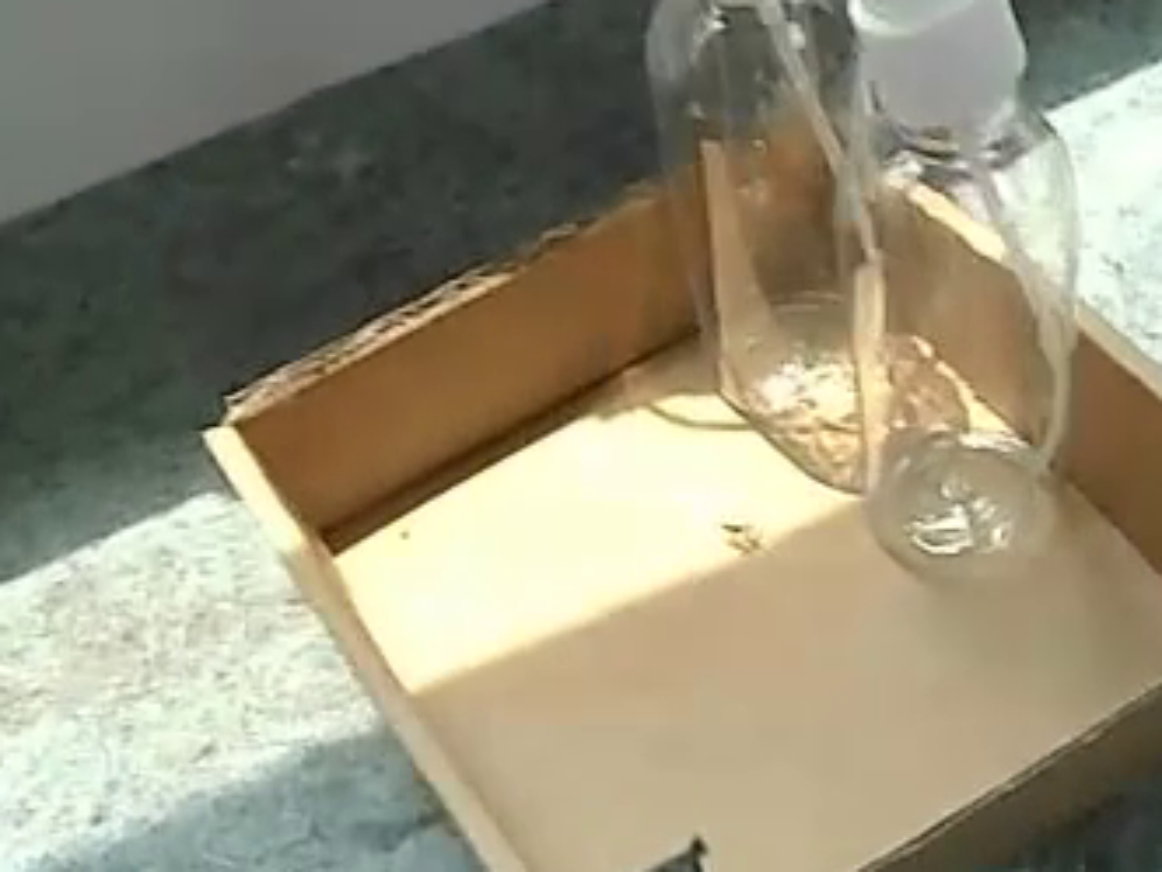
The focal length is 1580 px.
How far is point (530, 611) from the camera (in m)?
0.328
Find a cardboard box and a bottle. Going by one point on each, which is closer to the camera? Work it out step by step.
Cardboard box: at (635, 642), depth ≈ 32.2 cm
Bottle: at (964, 337), depth ≈ 27.8 cm
Compare the depths: 27.8 < 32.2
Closer to the camera: bottle
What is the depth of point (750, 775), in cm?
30.3
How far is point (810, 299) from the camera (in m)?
0.317
